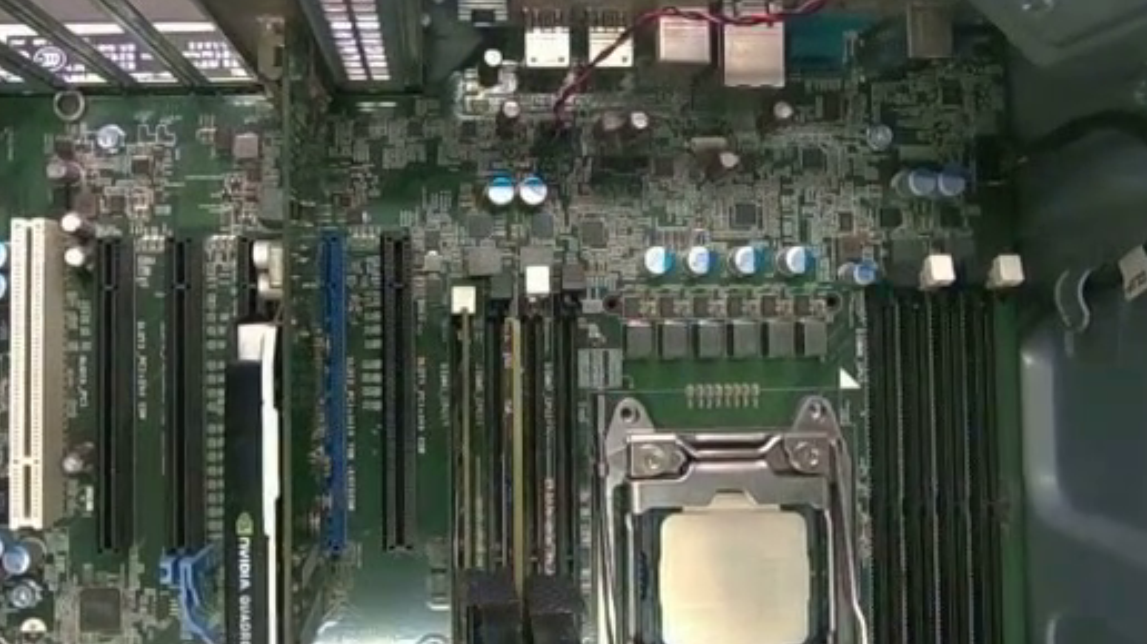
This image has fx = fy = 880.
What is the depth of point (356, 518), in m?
0.256
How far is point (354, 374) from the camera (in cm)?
25.7
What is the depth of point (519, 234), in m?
0.261
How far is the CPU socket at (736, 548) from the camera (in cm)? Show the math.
Physical span ≈ 7.4 cm
Edges: (600, 550), (854, 547)
Span in the image = √((854 − 600)² + (550 − 547)²) = 254 px
Distance from the camera = focal length × physical span / span in the image = 880 × 7.4 / 254 = 25.6 cm
